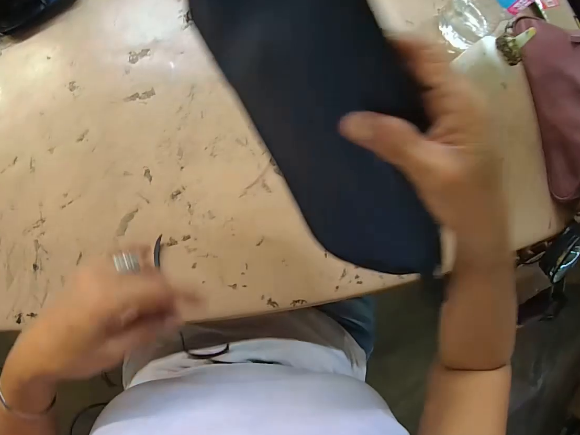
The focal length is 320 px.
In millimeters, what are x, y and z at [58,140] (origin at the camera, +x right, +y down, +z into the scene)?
(-214, -77, 240)

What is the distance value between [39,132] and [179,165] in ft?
0.50

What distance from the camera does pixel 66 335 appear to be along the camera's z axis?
13.4 cm

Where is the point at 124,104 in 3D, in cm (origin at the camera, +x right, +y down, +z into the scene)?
(-14.7, -10.6, 25.4)

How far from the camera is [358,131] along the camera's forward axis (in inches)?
5.37

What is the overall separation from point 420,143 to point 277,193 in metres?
0.16

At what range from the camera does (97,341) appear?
0.14m

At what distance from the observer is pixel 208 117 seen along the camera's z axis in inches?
10.60

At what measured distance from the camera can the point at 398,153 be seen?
13.7 centimetres

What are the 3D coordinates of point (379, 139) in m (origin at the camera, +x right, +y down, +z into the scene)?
(0.041, -0.034, 0.137)

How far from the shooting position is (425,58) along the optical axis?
120 millimetres

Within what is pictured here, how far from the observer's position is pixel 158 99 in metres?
0.26

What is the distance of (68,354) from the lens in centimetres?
13.6

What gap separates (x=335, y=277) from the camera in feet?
0.94

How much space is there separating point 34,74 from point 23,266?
20.5cm
